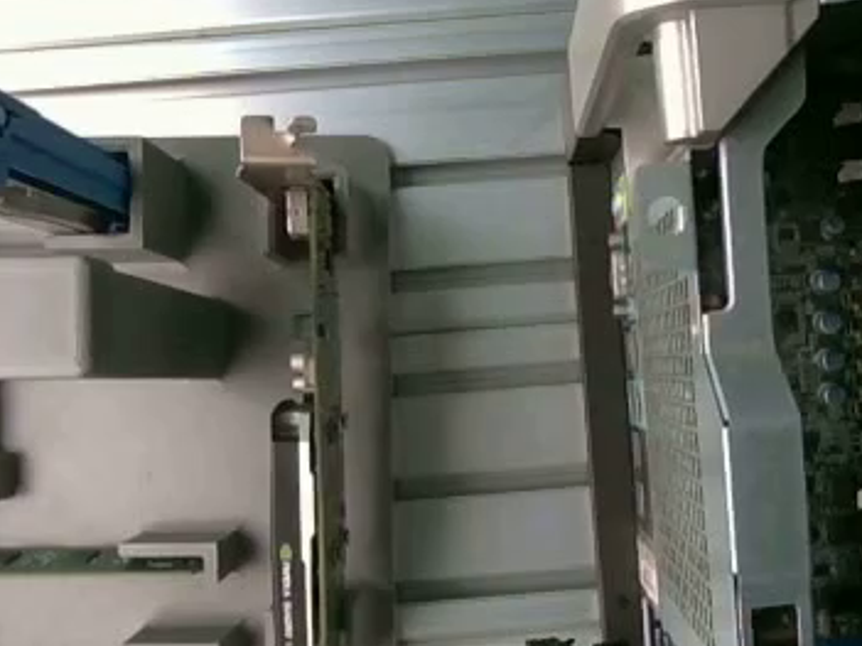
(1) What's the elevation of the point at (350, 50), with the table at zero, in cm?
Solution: ~0 cm
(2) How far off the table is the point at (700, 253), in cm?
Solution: ~15 cm
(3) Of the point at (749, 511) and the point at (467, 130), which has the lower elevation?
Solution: the point at (467, 130)
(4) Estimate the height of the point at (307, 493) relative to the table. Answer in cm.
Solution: ~8 cm
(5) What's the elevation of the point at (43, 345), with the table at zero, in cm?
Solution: ~15 cm
